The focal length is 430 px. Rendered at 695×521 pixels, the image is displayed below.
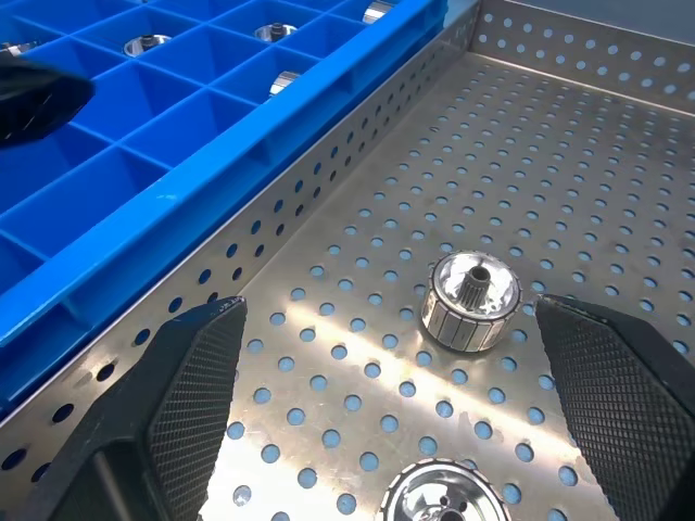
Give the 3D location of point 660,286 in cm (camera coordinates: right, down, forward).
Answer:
(15.9, 1.2, 21.0)

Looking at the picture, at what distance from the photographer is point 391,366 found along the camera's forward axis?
17.9cm

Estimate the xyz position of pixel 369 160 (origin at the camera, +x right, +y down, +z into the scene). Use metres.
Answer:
(0.018, -0.062, 0.262)

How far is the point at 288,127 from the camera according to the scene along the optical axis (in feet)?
0.631

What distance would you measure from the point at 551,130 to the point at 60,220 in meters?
0.295

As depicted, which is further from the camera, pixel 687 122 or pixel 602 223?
pixel 687 122

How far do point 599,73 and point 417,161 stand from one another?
181 millimetres

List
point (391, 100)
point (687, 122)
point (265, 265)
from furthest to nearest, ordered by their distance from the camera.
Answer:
point (687, 122) → point (391, 100) → point (265, 265)

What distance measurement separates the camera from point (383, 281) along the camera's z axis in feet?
0.679

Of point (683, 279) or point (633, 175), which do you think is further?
point (633, 175)

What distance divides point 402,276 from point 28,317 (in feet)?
0.488

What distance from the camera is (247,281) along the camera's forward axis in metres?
0.200

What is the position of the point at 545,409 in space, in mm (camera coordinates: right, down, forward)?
(81, 59, 169)

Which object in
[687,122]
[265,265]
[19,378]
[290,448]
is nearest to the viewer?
[19,378]

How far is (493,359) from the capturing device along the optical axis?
18.2 centimetres

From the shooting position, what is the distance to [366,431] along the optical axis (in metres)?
0.162

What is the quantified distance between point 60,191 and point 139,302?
0.236 feet

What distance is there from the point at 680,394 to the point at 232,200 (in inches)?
6.06

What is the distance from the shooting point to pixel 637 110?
1.028 feet

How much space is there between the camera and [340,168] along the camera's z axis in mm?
236

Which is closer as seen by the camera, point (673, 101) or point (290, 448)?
point (290, 448)

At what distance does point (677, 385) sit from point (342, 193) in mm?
196

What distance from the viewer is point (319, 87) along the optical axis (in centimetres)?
19.9
